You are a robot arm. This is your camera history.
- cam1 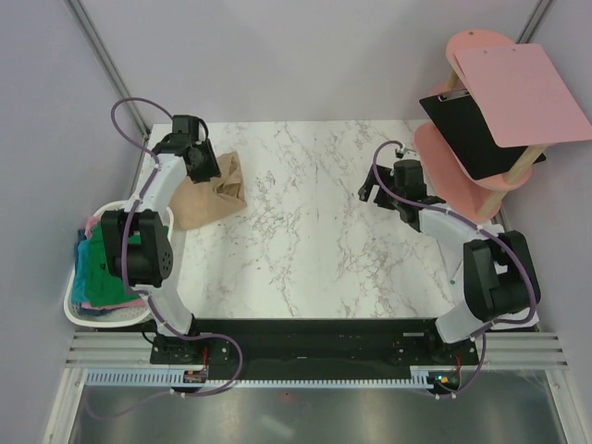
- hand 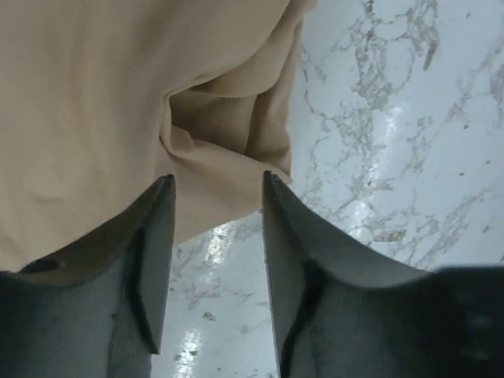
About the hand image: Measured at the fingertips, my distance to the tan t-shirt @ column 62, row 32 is 104 millimetres.
